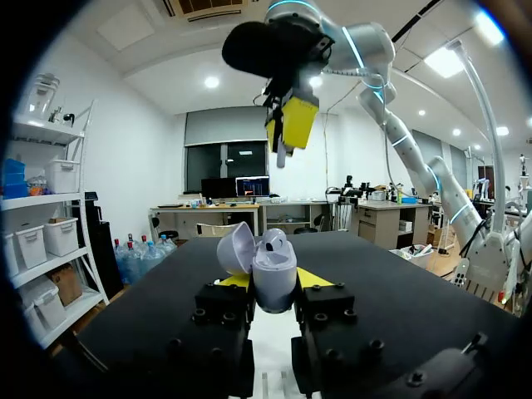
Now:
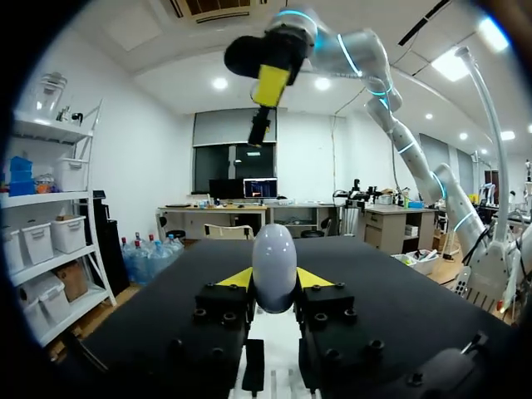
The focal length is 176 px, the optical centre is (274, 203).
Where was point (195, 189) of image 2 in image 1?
[187, 189]
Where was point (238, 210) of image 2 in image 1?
[230, 209]
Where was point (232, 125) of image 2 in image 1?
[223, 123]
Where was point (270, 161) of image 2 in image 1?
[262, 160]
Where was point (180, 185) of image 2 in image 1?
[172, 185]
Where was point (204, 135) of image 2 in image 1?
[196, 135]
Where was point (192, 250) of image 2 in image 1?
[182, 249]
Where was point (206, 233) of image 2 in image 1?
[198, 233]
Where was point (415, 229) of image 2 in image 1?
[409, 224]
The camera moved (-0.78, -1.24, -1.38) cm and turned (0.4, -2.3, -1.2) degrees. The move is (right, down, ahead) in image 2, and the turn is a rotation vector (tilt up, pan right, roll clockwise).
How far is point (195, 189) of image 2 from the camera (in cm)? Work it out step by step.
In image 1: (187, 189)
Lens distortion: too large to triangulate
Depth by eye ~ 302.3 cm
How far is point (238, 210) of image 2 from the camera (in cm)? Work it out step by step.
In image 1: (230, 209)
Lens distortion: small
With the camera's turn undone = (230, 209) rotated by (-0.4, 2.3, 1.2) degrees = (237, 209)
Disparity in x = 237 - 238 = -1 px, too small to triangulate
Depth by eye ~ 222.2 cm
